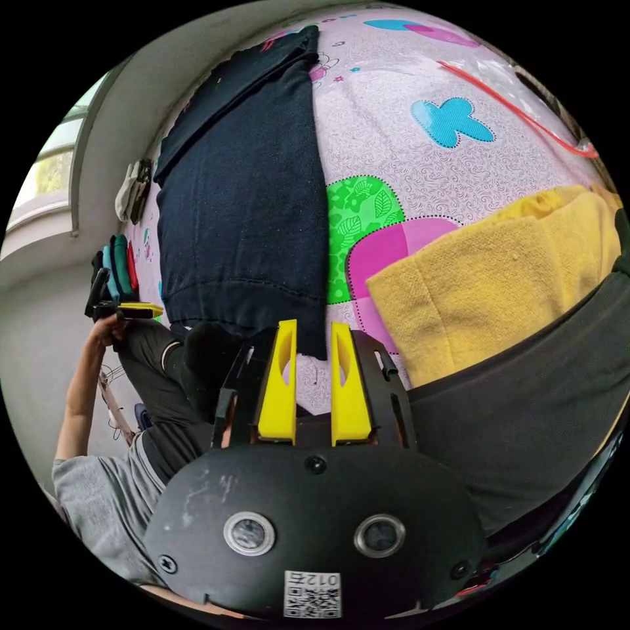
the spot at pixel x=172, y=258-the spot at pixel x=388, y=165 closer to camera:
the spot at pixel x=388, y=165
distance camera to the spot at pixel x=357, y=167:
16.6 cm
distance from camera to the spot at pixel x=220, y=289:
28.9 cm
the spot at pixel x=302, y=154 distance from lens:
17.2 cm
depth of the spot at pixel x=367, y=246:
18.6 cm
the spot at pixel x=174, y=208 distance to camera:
33.9 cm
